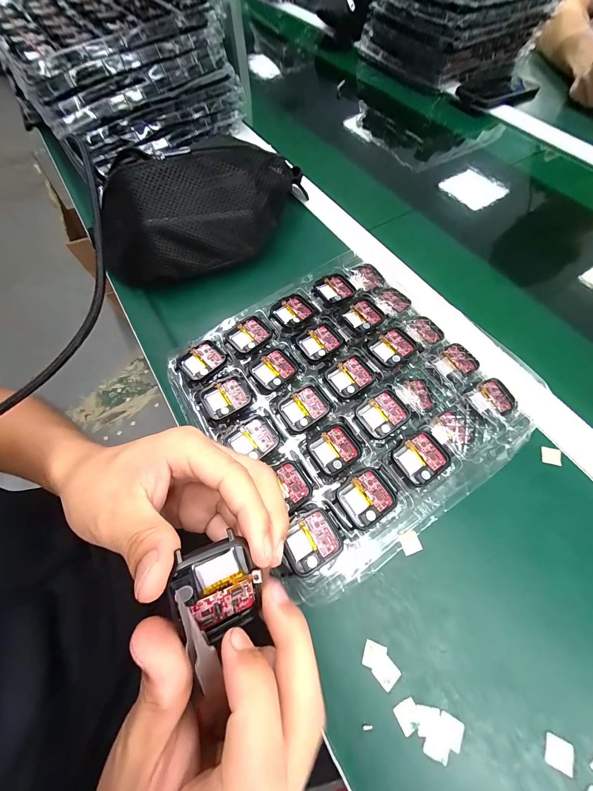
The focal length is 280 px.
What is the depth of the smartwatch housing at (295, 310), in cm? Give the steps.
Endpoints: (279, 324), (305, 299)
Actual size ≈ 3.9 cm
Apparent size = √((305 - 279)² + (324 - 299)²) = 36 px
Depth = focal length × actual size / apparent size = 280 × 3.9 / 36 = 30.3 cm
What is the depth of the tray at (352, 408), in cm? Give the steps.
Endpoints: (277, 573), (521, 410)
Actual size ≈ 29.2 cm
Apparent size = √((521 - 277)² + (573 - 410)²) = 293 px
Depth = focal length × actual size / apparent size = 280 × 29.2 / 293 = 27.9 cm
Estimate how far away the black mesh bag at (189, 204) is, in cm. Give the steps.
Endpoints: (100, 218), (300, 184)
Actual size ≈ 24.2 cm
Apparent size = √((300 - 100)² + (218 - 184)²) = 203 px
Depth = focal length × actual size / apparent size = 280 × 24.2 / 203 = 33.4 cm
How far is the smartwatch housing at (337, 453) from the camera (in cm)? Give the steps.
Endpoints: (317, 464), (352, 437)
Actual size ≈ 3.9 cm
Apparent size = √((352 - 317)² + (464 - 437)²) = 44 px
Depth = focal length × actual size / apparent size = 280 × 3.9 / 44 = 24.8 cm
